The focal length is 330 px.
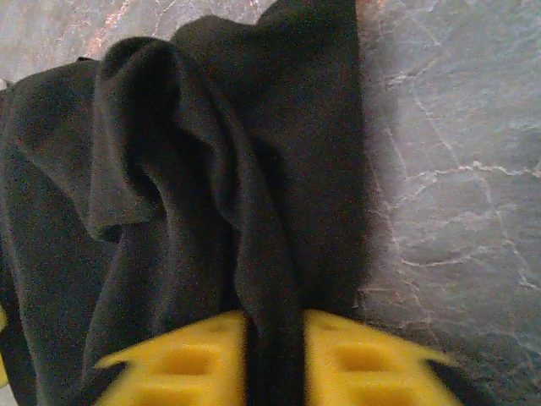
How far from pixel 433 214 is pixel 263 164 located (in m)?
0.04

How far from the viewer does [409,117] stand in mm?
75

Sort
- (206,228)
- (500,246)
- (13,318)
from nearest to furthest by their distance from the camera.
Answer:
(500,246)
(206,228)
(13,318)

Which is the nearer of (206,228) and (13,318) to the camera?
(206,228)

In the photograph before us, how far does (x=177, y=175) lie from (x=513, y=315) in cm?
8.0

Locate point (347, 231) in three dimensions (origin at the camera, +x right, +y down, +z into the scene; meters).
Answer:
(0.018, 0.008, 0.084)

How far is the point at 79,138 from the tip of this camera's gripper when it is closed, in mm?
83

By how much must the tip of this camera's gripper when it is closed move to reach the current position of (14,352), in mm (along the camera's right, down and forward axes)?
(-151, 53, 97)

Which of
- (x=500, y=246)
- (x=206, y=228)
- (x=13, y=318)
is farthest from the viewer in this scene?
(x=13, y=318)

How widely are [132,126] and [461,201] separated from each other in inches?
3.05

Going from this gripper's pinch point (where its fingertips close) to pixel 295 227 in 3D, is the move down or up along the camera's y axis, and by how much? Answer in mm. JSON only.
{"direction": "up", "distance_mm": 28}

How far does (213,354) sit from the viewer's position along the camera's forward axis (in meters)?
0.07

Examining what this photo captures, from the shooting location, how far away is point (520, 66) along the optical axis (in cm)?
6.2

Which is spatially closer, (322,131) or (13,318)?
(322,131)

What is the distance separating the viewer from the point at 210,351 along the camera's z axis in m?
0.07

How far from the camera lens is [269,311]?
77mm

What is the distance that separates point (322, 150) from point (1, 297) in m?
0.21

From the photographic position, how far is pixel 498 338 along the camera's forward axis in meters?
0.07

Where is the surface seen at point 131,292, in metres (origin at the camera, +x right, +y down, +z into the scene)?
(-0.039, 0.025, 0.091)

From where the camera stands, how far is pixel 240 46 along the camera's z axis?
3.42 inches

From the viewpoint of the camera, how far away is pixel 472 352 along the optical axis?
0.228ft

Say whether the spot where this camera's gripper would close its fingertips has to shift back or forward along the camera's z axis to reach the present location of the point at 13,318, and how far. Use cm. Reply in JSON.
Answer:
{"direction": "forward", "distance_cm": 9.7}

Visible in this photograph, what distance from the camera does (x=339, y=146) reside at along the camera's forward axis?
3.20 inches

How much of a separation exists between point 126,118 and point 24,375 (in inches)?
7.77

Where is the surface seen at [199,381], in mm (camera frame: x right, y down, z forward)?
(-13, 32, 58)

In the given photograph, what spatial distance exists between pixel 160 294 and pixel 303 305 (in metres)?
0.04
